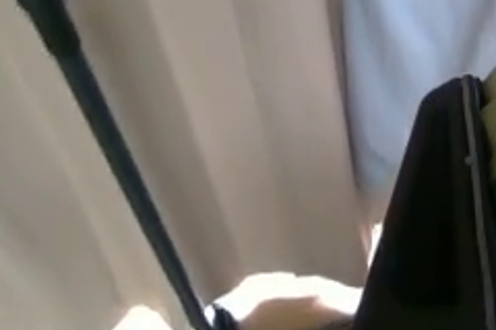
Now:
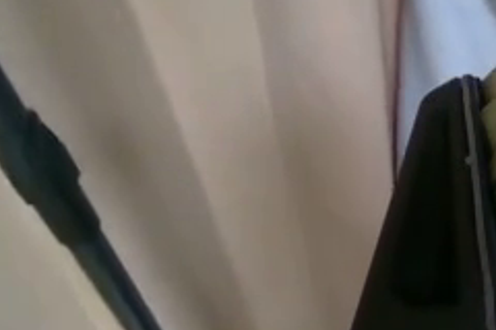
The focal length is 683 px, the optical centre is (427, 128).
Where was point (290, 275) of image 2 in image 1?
[258, 177]
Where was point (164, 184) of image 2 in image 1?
[145, 74]
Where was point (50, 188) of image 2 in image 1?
out of view
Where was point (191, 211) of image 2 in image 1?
[169, 105]
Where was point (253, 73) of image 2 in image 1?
out of view
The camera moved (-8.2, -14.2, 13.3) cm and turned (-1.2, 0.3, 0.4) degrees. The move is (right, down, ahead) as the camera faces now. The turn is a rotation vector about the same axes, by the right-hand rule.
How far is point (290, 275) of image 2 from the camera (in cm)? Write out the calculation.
Same point in image 1: (258, 177)
Lens distortion: small
With the camera's turn undone = (258, 177) rotated by (1.2, -0.3, -0.4) degrees = (255, 164)
Disparity in y = 164 - 275 = -111 px
Pixels from centre = 164 - 128 = 36 px
Depth = (focal length · move down - pixels from centre · move ahead) / disparity = (683 · (-14.2) - 36 · 13.3) / (-111) = (-9698.6 - 478.8) / (-111) = -10177.4 / (-111) = 91.7 cm
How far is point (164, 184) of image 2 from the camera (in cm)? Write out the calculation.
Same point in image 1: (145, 74)
Lens distortion: small
With the camera's turn undone = (145, 74) rotated by (1.2, -0.3, -0.4) degrees = (140, 61)
Disparity in y = 61 - 184 = -123 px
Pixels from centre = 61 - 128 = -67 px
Depth = (focal length · move down - pixels from centre · move ahead) / disparity = (683 · (-14.2) - (-67) · 13.3) / (-123) = (-9698.6 - (-891.1)) / (-123) = -8807.5 / (-123) = 71.6 cm
